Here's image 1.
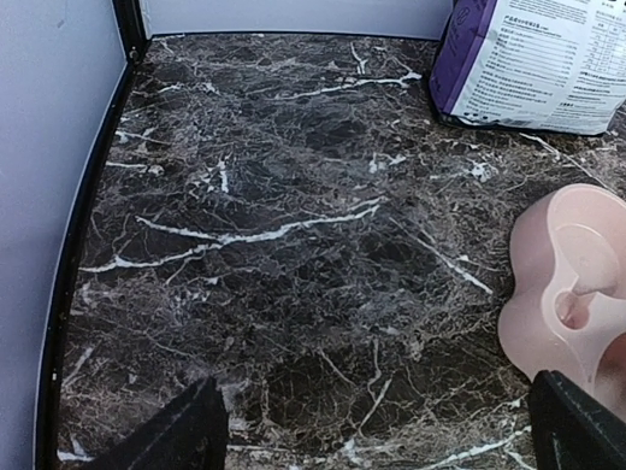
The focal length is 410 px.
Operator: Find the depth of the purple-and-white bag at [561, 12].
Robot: 34.6 cm
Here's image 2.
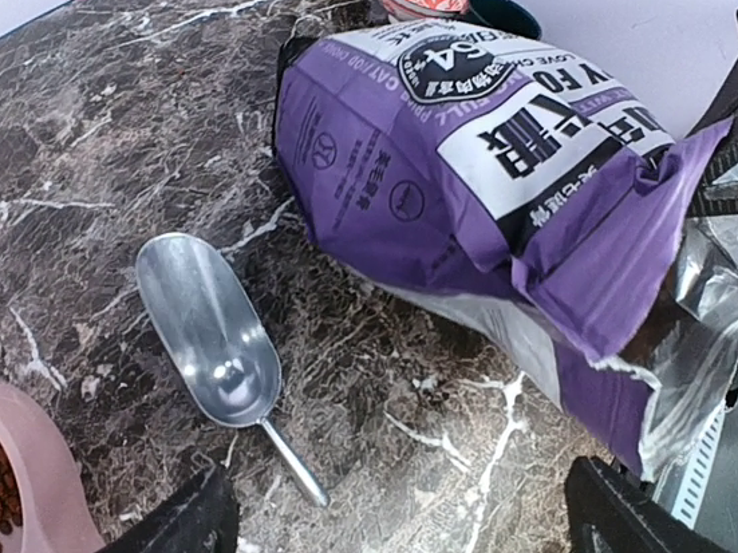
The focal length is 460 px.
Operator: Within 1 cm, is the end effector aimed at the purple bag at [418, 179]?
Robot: no
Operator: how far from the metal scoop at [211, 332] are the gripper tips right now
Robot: 17.6 cm
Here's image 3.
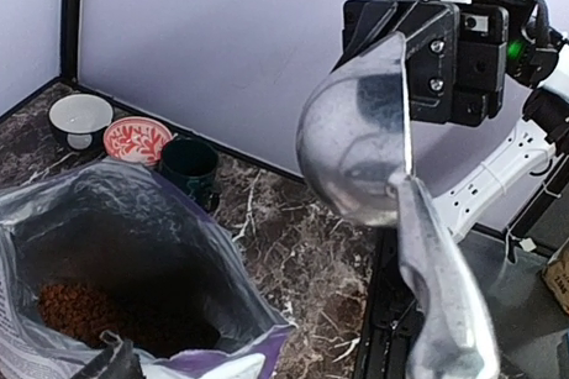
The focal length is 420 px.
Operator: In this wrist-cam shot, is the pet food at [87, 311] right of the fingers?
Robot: no
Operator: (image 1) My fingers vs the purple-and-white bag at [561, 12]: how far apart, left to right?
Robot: 17.9 cm to the right
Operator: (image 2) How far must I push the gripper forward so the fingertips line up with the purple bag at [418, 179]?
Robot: 13.6 cm
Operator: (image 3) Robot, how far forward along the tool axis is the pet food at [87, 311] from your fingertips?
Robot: 19.5 cm
